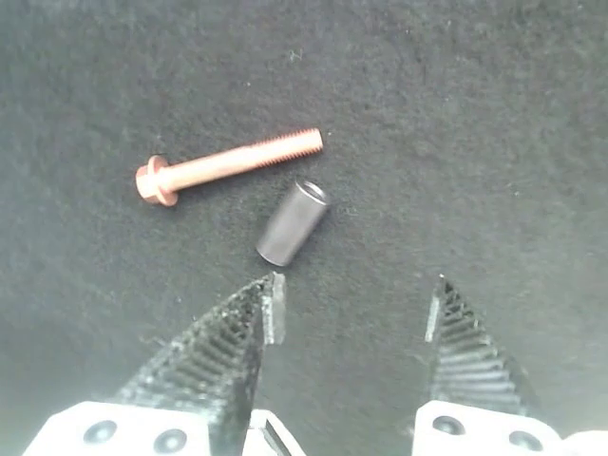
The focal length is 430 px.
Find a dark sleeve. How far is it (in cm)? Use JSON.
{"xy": [293, 223], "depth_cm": 16.9}
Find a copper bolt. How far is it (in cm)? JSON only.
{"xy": [229, 164], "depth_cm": 16.7}
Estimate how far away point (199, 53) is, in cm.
16.4
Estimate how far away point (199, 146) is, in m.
0.177
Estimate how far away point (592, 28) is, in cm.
15.2
